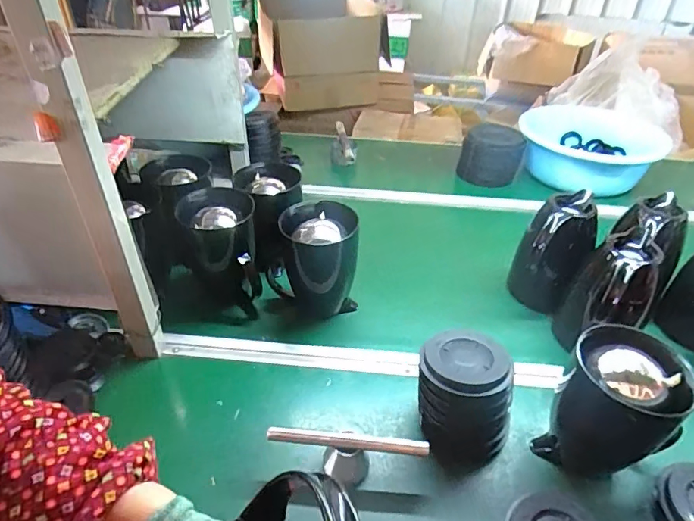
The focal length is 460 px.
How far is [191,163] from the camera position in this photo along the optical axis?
0.890 metres

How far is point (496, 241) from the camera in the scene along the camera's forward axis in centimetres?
105.7

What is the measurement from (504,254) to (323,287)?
45.2 centimetres

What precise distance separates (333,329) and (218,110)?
0.600 meters

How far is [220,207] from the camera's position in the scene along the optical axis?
797 mm

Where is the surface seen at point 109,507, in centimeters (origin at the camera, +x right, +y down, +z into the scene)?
(-16.3, 17.0, 31.7)

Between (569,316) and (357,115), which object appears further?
(357,115)

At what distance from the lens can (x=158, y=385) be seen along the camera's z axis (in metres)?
0.717

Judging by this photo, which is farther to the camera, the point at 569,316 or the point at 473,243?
the point at 473,243

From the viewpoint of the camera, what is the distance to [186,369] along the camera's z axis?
73.5 cm

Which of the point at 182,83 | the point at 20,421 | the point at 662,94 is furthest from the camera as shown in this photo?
the point at 662,94

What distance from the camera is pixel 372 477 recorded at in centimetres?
60.5

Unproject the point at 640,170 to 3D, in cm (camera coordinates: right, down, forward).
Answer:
(74.4, -22.9, 117.0)

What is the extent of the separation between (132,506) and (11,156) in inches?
18.69

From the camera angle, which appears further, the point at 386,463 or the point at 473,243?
the point at 473,243

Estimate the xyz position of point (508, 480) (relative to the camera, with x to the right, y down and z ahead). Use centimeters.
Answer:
(21.4, 29.1, 61.0)

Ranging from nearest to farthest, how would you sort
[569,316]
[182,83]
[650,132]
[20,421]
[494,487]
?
[20,421] < [494,487] < [569,316] < [182,83] < [650,132]

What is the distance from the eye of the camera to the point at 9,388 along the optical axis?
37.1 centimetres

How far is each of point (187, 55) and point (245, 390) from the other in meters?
0.713

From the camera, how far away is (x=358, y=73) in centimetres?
187.4

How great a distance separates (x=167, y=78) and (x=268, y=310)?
0.581m

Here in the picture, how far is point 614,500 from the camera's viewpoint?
59.6 centimetres

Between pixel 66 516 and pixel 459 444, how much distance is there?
18.19 inches
